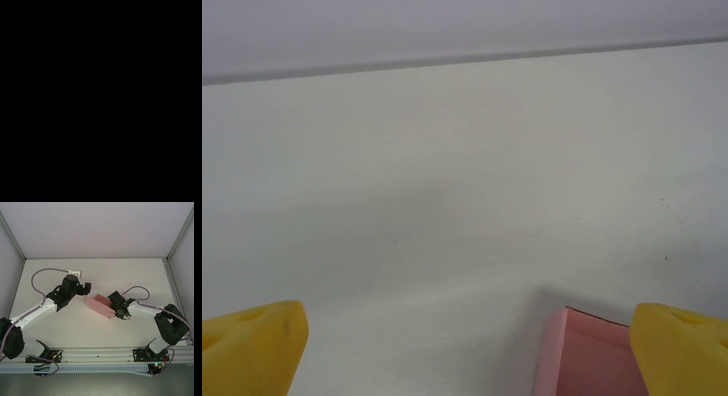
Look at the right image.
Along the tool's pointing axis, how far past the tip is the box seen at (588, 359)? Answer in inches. 4.6
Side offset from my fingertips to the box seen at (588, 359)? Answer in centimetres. right: 10.3
